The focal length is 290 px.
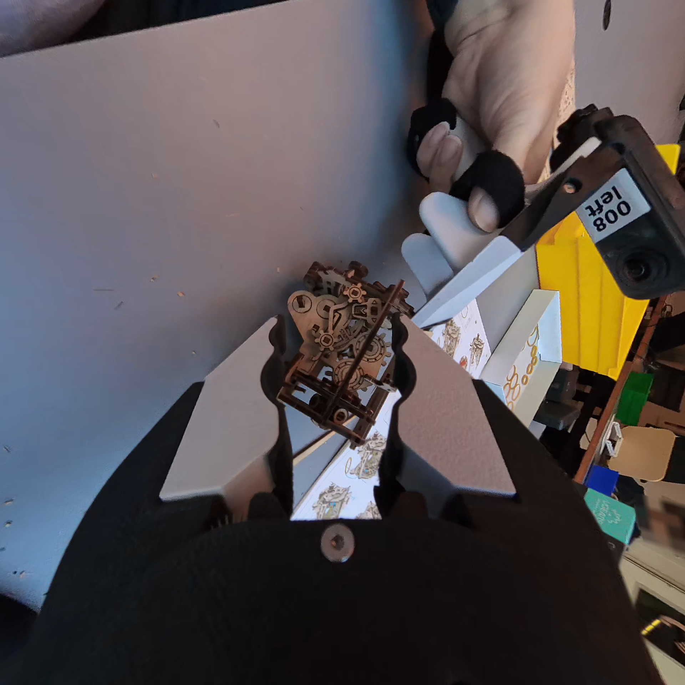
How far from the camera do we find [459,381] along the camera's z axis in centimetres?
9.2

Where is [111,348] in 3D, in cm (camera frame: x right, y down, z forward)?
(-10.8, 0.3, 13.4)

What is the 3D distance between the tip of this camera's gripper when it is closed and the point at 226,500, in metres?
0.10

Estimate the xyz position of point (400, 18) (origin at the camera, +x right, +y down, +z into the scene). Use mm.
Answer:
(39, -219, 194)

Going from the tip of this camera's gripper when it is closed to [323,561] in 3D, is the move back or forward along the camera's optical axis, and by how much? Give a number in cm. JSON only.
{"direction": "back", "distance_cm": 10.5}

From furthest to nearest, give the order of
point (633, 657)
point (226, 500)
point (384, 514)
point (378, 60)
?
point (384, 514) > point (378, 60) > point (226, 500) > point (633, 657)

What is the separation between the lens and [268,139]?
158 millimetres

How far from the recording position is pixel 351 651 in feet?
0.13

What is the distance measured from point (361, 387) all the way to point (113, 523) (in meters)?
0.12

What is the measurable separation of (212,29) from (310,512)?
0.31 m

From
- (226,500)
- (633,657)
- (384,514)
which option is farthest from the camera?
(384,514)

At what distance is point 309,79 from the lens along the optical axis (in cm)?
16.5

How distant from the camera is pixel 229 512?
6.5 cm

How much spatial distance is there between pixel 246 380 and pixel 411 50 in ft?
0.86

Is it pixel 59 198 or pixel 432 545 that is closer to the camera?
pixel 432 545

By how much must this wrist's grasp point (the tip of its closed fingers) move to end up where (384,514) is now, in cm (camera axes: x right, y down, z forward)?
(4.3, 18.3, 13.0)

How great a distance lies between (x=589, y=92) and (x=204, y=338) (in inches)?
24.63

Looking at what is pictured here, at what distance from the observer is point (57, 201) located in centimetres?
11.4

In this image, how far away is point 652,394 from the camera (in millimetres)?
2268

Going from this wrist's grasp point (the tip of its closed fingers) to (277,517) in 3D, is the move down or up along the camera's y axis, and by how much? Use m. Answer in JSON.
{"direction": "down", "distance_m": 0.048}

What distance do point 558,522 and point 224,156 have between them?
0.19m

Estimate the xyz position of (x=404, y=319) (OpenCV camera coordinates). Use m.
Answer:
(0.027, -0.010, 0.127)

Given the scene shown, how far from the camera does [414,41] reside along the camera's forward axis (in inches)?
8.08

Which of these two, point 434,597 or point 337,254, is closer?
point 434,597

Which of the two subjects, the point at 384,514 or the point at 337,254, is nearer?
the point at 337,254

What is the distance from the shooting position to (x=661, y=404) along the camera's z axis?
7.385 ft

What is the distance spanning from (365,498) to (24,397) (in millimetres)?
259
